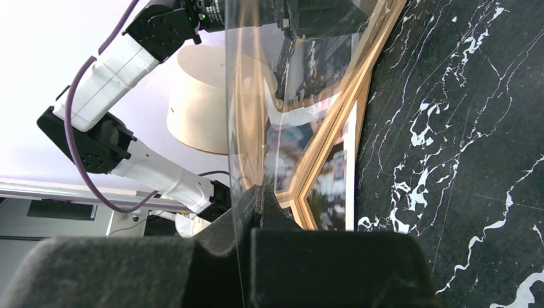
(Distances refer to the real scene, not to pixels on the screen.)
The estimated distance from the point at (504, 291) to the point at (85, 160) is 53.1 centimeters.
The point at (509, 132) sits 17.8 centimeters from the camera.
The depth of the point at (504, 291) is 16.7 centimeters.
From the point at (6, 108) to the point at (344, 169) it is 90.2 centimeters.
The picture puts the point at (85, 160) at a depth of 44.6 centimeters.
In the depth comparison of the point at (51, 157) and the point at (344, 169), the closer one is the point at (344, 169).
